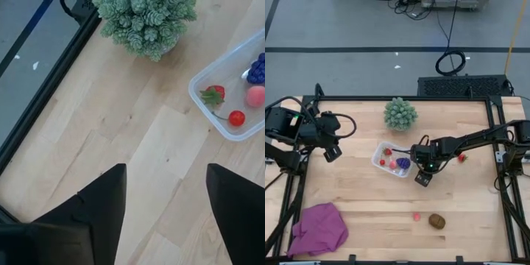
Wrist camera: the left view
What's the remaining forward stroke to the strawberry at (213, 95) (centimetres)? 28.2 centimetres
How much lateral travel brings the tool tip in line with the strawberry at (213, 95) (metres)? 0.094 metres right
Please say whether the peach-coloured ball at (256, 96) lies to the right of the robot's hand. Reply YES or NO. YES
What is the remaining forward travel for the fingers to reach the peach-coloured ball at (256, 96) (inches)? 10.5 inches
